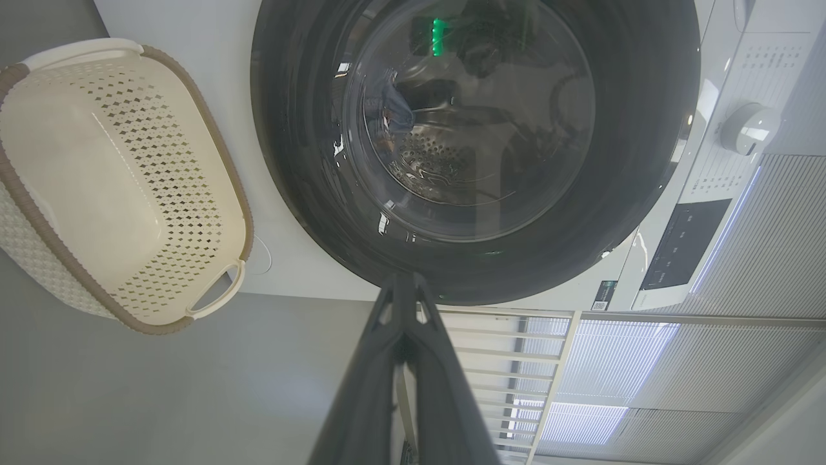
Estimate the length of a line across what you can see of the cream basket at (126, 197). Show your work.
True size ≈ 27.2 cm
Endpoints: (126, 40), (126, 325)
Apparent size = 325 - 40 = 285 px
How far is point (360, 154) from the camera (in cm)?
42.4
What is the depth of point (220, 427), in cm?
57.6
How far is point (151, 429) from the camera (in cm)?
43.9
